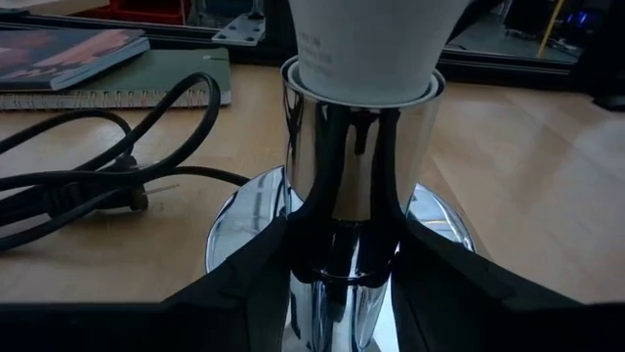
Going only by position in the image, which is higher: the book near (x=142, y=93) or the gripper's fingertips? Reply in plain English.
In the image, the book near (x=142, y=93) appears higher than the gripper's fingertips.

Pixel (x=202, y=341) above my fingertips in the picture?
No.

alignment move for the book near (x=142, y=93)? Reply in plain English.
You'd go 0.152m to the left and 0.032m up.

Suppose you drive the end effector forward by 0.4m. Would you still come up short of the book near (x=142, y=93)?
No.

